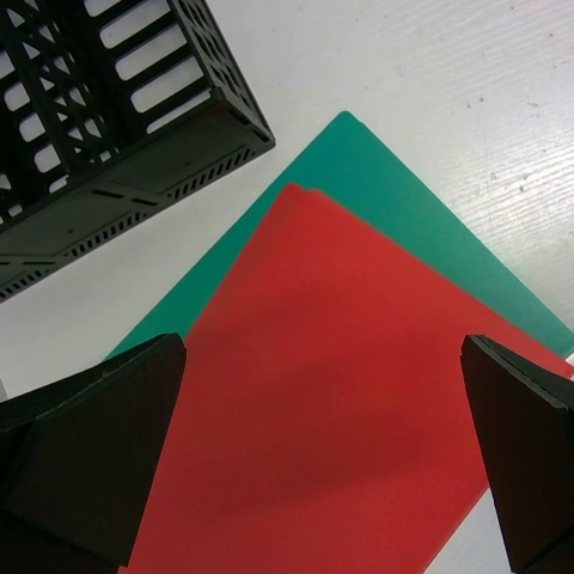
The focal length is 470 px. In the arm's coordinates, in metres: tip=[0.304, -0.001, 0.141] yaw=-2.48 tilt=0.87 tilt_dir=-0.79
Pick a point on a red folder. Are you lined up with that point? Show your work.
Red folder: pixel (321, 455)
Where the gripper would land if lowered straight down: (361, 314)
Gap right in the image ~ -0.024 m
Gap up in the image ~ -0.085 m
Image right, in the arm's axes = (cos(yaw), sin(yaw)) = (cos(-2.48), sin(-2.48)) = (-0.789, -0.614)
Image up, in the arm's axes = (-sin(yaw), cos(yaw)) = (0.614, -0.789)
Move = gap right * image right + gap up * image up = -0.024 * (-0.789, -0.614) + (-0.085) * (0.614, -0.789) = (-0.033, 0.082) m
Target = tip + move = (0.304, -0.001) + (-0.033, 0.082) = (0.271, 0.081) m
Distance to move = sqrt((-0.033)**2 + 0.082**2) = 0.088 m
Lined up (within 0.02 m)? 0.088 >= 0.02, so no
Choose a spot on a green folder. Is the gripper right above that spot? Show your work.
Green folder: pixel (348, 164)
Where the gripper would land if lowered straight down: (361, 314)
Gap right in the image ~ -0.009 m
Gap up in the image ~ 0.093 m
Image right, in the arm's axes = (cos(yaw), sin(yaw)) = (cos(-2.48), sin(-2.48)) = (-0.789, -0.614)
Image up, in the arm's axes = (-sin(yaw), cos(yaw)) = (0.614, -0.789)
Move = gap right * image right + gap up * image up = -0.009 * (-0.789, -0.614) + 0.093 * (0.614, -0.789) = (0.064, -0.068) m
Target = tip + move = (0.304, -0.001) + (0.064, -0.068) = (0.368, -0.069) m
Distance to move = sqrt(0.064**2 + (-0.068)**2) = 0.093 m
Lined up (within 0.02 m)? 0.093 >= 0.02, so no
